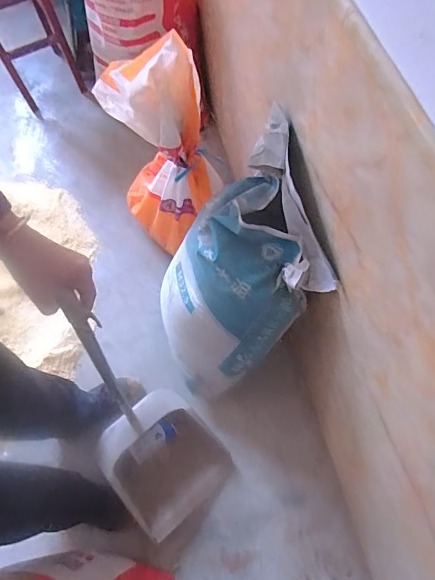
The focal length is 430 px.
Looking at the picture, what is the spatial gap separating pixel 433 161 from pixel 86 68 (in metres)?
1.716

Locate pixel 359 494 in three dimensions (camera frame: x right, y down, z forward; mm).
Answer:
(339, 484, 1022)

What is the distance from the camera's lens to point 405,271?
0.527 m

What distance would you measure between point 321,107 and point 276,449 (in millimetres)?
857

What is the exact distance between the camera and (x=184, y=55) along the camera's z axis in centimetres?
78.4

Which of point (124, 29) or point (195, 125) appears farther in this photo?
point (124, 29)

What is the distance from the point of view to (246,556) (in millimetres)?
1132

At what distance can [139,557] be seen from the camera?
116.0 centimetres

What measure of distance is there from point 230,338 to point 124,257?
607 millimetres

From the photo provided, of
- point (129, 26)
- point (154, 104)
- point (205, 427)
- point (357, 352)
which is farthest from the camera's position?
point (129, 26)

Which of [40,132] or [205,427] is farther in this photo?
[40,132]

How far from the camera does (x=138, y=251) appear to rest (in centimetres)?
143.7

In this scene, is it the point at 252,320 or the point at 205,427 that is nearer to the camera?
the point at 252,320

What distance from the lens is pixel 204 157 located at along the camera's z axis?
1.124m

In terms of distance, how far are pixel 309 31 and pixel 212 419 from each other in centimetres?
95.7

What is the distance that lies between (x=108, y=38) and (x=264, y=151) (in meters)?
0.802

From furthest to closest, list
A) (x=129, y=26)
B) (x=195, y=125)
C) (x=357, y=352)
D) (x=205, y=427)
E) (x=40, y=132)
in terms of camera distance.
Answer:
(x=40, y=132), (x=129, y=26), (x=205, y=427), (x=195, y=125), (x=357, y=352)

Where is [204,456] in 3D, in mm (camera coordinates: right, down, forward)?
(-30, 418, 1097)

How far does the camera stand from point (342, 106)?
59.6 centimetres

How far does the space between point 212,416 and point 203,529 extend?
0.959ft

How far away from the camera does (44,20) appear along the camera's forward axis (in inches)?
61.42

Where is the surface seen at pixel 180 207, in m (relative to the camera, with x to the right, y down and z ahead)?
(-0.103, -0.236, 1.237)

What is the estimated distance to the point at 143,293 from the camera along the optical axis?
1403 millimetres
